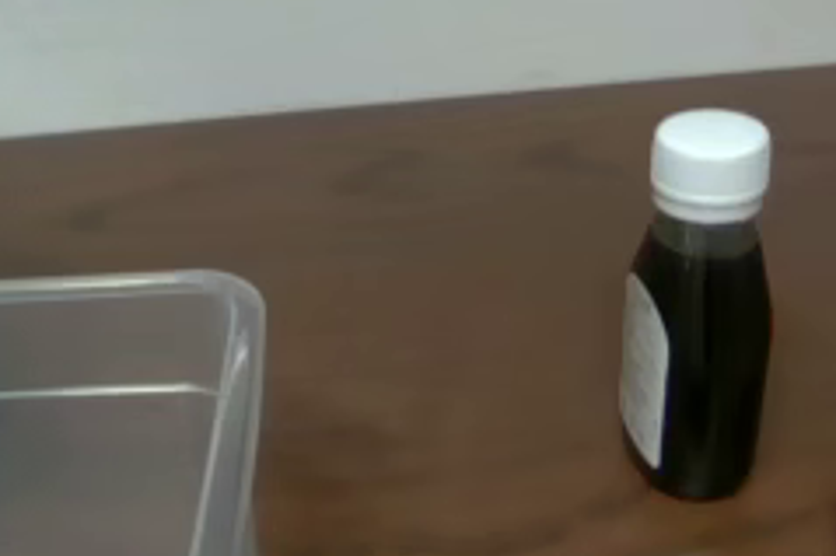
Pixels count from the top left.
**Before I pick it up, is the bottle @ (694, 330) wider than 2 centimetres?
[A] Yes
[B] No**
A

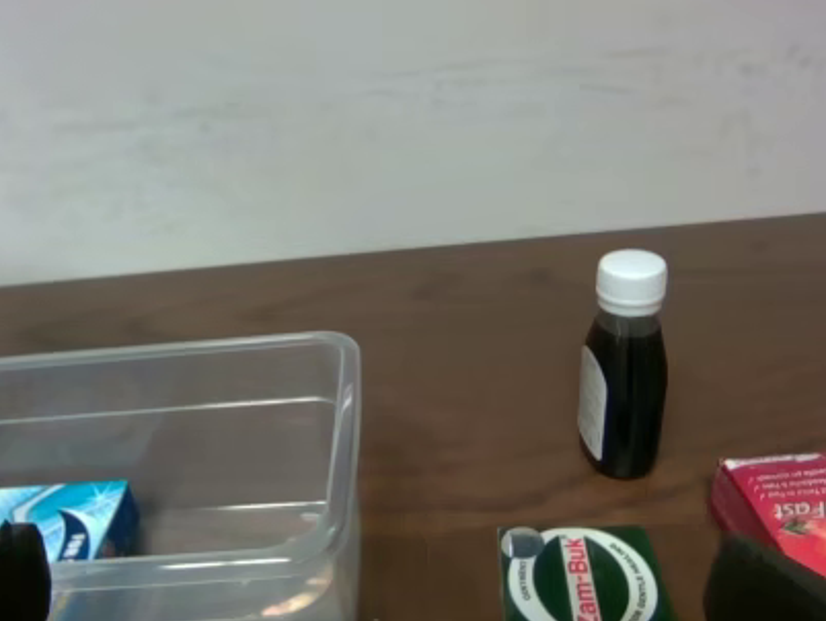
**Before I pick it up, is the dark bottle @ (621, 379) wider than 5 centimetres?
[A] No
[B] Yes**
A

